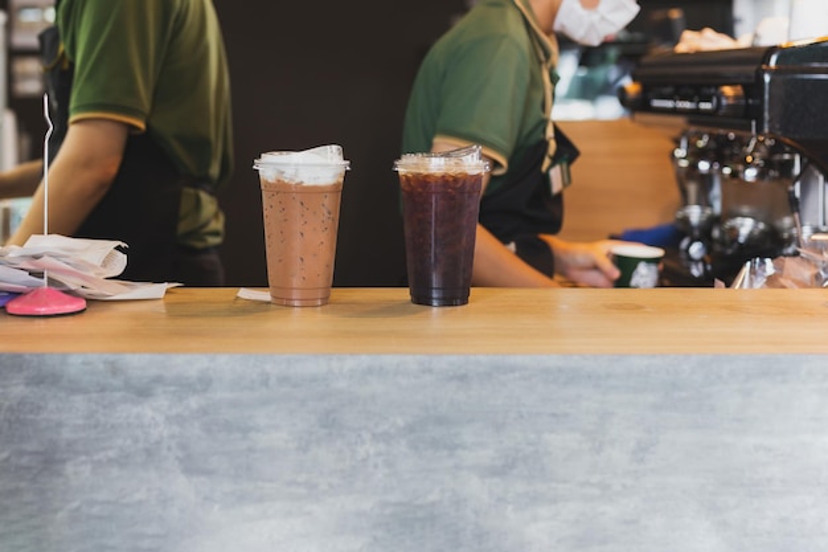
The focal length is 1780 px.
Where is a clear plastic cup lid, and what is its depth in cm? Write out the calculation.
Location: (445, 160)
Edge pixels: (394, 163), (486, 160)
Size in pixels = sqrt((486 - 394)^2 + (163 - 160)^2) = 92 px
Actual size: about 9.5 cm
Depth = focal length * actual size / size in pixels = 1780 * 9.5 / 92 = 183.8 cm
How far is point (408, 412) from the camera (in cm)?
166.8
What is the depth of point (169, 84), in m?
2.727
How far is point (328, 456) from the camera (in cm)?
167.1
